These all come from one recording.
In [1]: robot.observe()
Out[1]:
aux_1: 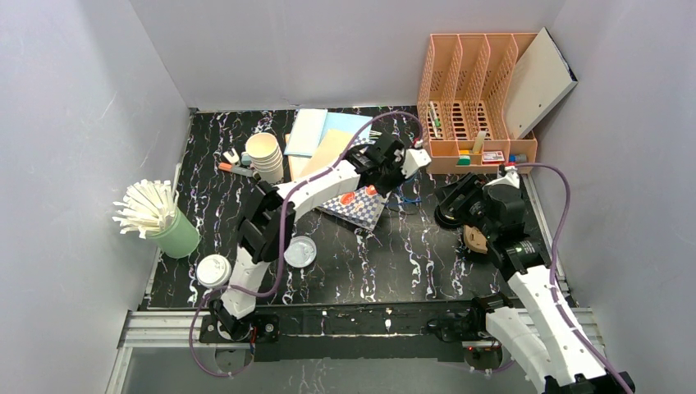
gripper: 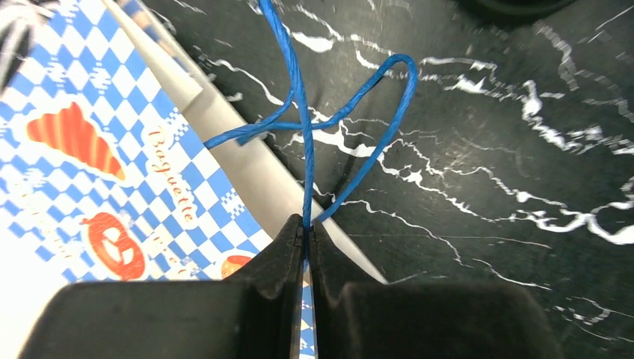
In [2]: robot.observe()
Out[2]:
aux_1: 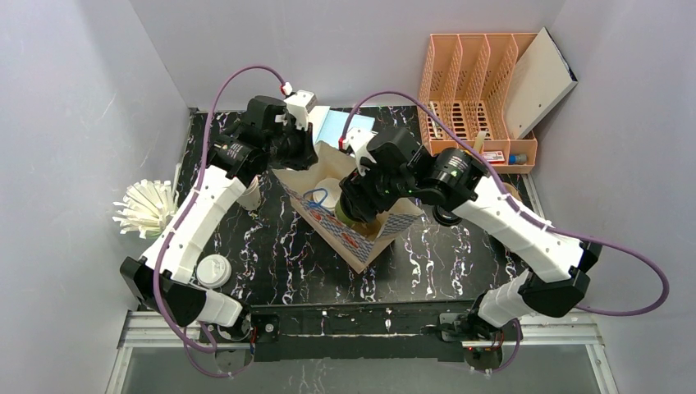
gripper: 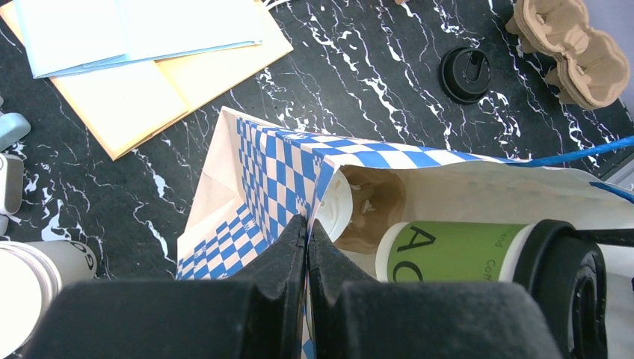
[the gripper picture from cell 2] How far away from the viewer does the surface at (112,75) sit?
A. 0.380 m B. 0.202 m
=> A. 0.380 m
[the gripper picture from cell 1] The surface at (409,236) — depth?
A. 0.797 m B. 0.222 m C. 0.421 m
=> B. 0.222 m
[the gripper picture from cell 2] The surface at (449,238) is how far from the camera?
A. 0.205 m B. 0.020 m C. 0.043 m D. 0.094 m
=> A. 0.205 m
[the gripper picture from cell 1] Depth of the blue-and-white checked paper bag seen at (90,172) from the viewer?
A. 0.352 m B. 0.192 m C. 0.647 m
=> B. 0.192 m
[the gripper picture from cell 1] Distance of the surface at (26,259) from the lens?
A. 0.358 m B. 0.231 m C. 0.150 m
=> B. 0.231 m
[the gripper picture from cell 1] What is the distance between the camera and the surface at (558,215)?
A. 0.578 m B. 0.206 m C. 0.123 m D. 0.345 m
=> B. 0.206 m
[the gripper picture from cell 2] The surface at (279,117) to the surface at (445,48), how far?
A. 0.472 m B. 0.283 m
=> B. 0.283 m
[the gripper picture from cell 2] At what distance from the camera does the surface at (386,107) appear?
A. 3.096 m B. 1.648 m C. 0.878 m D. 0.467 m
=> D. 0.467 m
